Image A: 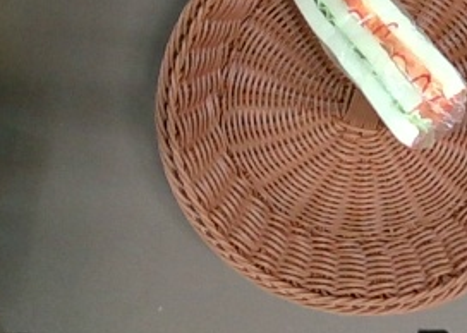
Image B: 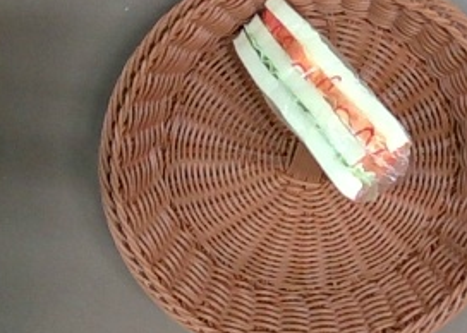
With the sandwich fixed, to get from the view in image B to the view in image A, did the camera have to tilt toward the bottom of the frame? yes
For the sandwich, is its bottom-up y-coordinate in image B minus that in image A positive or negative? negative
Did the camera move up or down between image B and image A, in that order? down
